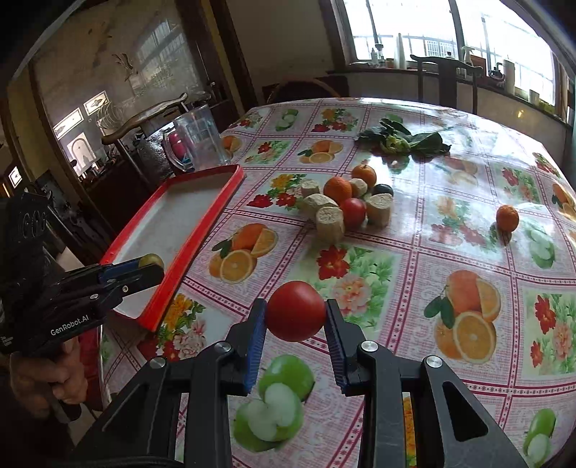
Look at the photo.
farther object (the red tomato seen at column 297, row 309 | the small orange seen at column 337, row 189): the small orange
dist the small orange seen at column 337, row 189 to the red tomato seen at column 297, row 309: 18.6 cm
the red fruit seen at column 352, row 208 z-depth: 22.5 cm
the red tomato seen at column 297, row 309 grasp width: 3.1 cm
